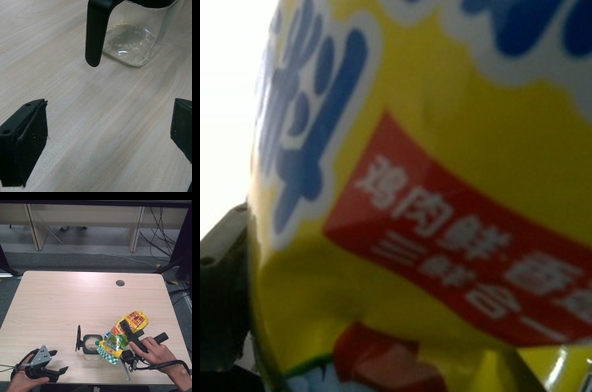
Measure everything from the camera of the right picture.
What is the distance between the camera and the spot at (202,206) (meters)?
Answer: about 0.359 meters
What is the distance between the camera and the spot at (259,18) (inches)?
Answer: about 10.6 inches
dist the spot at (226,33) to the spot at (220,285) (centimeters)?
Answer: about 23.0 centimeters
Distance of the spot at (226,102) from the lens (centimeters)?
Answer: about 29.2 centimeters
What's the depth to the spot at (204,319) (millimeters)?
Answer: about 74 millimeters
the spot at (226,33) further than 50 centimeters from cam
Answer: no
